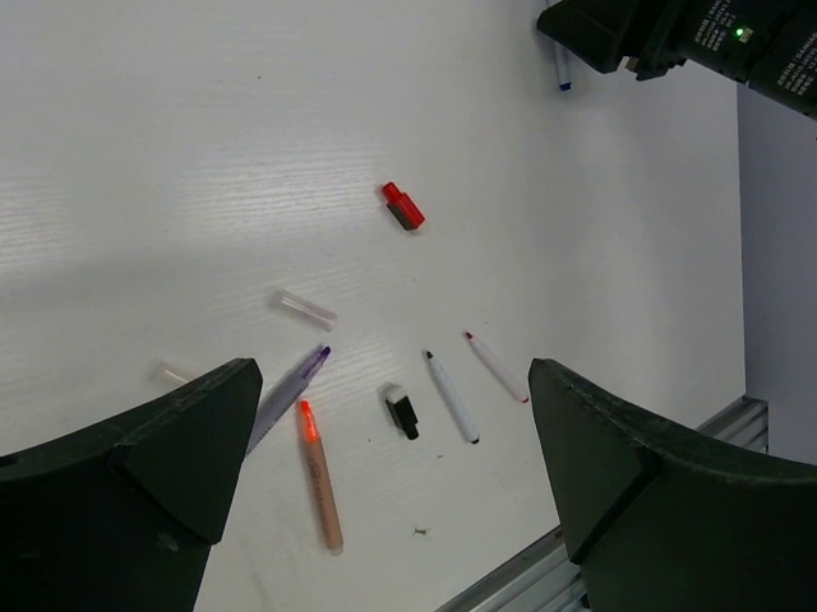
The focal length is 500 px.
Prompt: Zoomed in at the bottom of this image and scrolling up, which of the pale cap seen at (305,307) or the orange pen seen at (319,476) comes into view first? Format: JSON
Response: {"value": "the orange pen"}

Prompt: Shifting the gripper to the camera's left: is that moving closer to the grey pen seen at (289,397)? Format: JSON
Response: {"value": "yes"}

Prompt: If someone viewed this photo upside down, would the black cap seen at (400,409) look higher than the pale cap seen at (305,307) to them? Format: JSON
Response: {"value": "yes"}

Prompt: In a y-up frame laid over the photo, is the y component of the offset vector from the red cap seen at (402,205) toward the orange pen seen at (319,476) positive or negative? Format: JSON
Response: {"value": "negative"}

